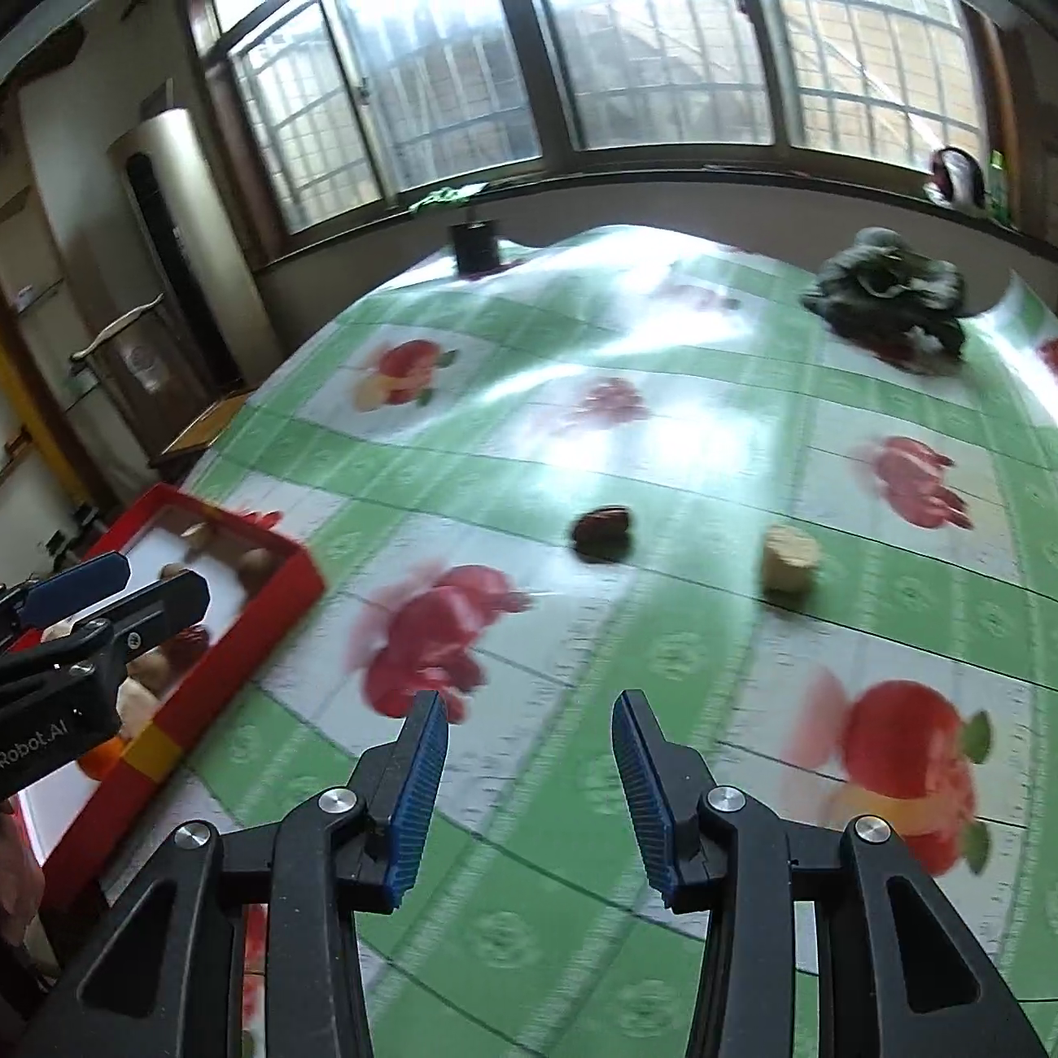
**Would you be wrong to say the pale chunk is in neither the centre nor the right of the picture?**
Yes

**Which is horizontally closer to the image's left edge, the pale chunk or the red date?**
The red date

